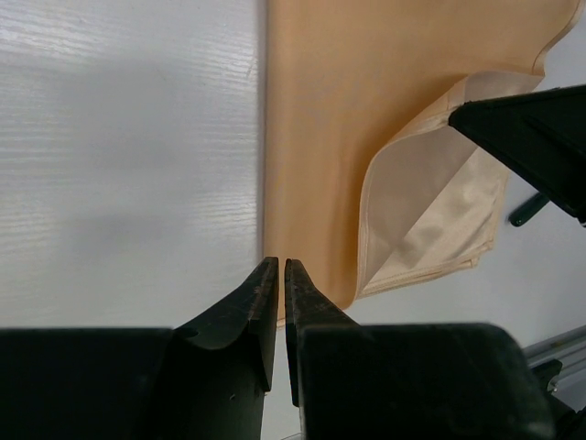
Prompt: As seen in the photo, which lies farther from the camera: the spot at column 210, row 219 or the spot at column 174, row 88?
Response: the spot at column 210, row 219

Prompt: What depth would a depth sensor at the camera report for the spot at column 27, row 117? Report lengths in inches.
Response: approximately 6.4 inches

Prompt: What's the range from the camera to the spot at column 426, row 302? Report lengths in inches.
Response: approximately 13.8 inches

Prompt: the depth at the spot at column 515, row 38? Report lengths in inches.
Response: approximately 11.2 inches

Prompt: Distance of the spot at column 205, row 189 from the lens? Report lengths in inches.
Response: approximately 8.4 inches

Prompt: How far is the spot at column 515, row 38 from the spot at column 174, row 88? Report lengths in inches.
Response: approximately 10.7 inches

